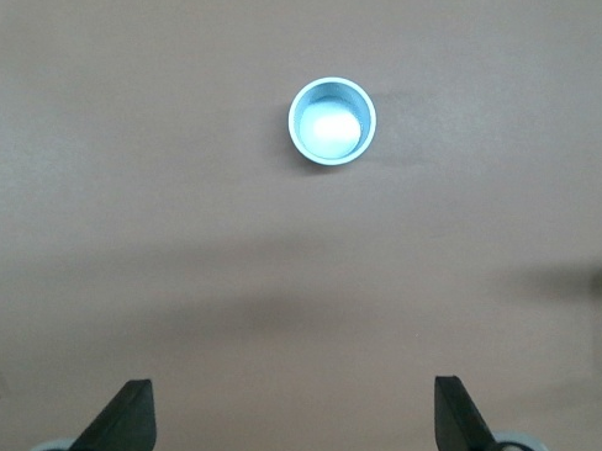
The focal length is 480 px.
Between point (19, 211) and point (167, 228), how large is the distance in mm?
192

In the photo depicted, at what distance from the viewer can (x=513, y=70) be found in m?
0.552

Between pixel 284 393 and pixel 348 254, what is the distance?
0.200 metres

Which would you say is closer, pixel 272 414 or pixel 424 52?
pixel 424 52

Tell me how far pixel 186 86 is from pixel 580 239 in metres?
0.518

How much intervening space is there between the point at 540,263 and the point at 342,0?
40.1cm

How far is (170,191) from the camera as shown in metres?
0.603

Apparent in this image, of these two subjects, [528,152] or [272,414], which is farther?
[272,414]

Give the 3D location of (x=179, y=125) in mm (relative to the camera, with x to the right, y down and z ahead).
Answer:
(-149, -124, 592)

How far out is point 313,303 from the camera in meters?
0.604

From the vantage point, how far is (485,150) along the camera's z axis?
565 mm

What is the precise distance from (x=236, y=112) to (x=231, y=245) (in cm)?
16.5

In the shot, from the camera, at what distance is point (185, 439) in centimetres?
63.9

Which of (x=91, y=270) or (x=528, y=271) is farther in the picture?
(x=91, y=270)

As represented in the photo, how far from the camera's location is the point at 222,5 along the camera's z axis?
0.571 metres

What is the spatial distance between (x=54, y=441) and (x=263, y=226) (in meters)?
0.405

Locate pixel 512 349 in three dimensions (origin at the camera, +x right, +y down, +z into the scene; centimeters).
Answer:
(26.7, 15.6, 59.0)

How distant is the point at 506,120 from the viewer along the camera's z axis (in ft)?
1.834

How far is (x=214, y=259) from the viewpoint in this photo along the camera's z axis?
1.994ft

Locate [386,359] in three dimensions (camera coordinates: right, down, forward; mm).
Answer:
(109, 170, 604)

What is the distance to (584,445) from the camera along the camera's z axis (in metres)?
0.596
